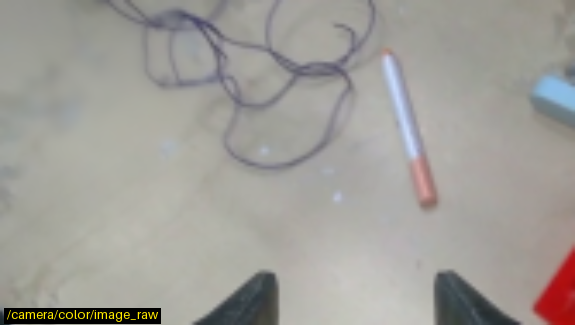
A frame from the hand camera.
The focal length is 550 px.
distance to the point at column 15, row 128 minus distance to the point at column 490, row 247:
18.9 cm
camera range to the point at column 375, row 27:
43.6 cm
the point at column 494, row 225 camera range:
34.2 cm
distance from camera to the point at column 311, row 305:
36.5 cm
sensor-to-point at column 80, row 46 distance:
53.9 cm
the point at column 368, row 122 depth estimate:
40.5 cm
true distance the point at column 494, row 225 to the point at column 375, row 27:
18.5 cm
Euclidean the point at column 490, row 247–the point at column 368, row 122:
12.8 cm
